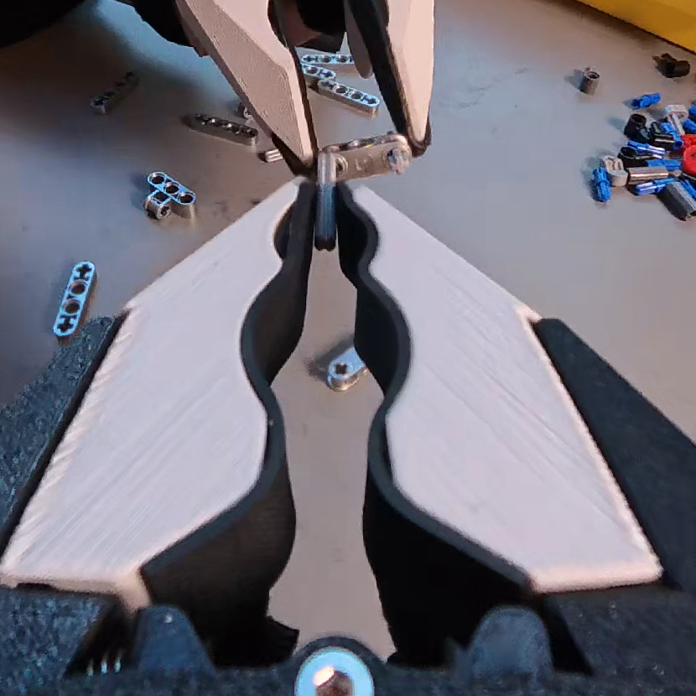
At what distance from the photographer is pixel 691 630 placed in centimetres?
6.4

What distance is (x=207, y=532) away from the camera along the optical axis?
71 millimetres

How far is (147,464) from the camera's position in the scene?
7.7 centimetres

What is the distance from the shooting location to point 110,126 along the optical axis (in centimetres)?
28.2

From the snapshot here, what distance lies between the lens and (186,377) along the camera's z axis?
0.285ft

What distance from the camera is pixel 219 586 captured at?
0.073 metres

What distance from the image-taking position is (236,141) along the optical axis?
28.0 centimetres

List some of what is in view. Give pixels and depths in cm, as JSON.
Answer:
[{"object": "beam", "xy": [365, 156], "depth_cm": 16.4}]

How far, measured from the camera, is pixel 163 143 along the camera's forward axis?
0.912 feet
